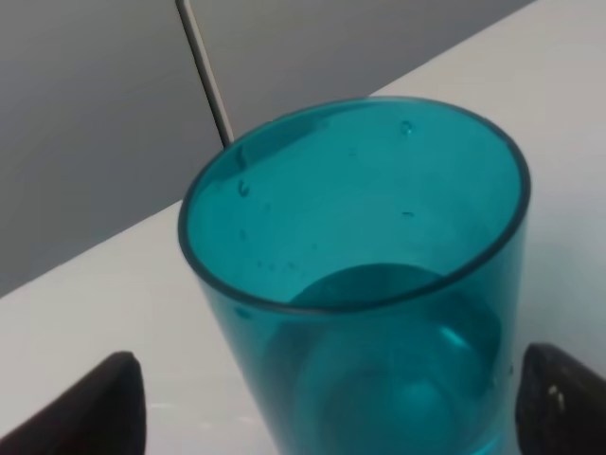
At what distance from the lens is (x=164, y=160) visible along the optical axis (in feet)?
1.397

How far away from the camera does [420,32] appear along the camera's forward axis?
489 millimetres

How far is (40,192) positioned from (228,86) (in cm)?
15.1

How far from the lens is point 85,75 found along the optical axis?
37.0 cm

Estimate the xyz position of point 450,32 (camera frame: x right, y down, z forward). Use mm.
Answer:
(129, -168, 506)

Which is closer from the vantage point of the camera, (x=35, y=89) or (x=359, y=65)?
(x=35, y=89)

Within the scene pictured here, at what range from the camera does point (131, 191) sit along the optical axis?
1.377ft

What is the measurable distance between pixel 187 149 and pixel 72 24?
0.116 metres

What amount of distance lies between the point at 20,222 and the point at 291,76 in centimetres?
22.0

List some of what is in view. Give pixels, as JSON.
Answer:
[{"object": "cup", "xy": [361, 285]}]

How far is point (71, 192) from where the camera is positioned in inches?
15.55

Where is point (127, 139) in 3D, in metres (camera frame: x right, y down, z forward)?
(-0.121, -0.059, 0.403)

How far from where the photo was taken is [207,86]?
1.395 feet

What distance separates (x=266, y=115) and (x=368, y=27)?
0.108 meters

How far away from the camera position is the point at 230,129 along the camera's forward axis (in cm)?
44.8

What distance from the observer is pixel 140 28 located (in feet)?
1.237
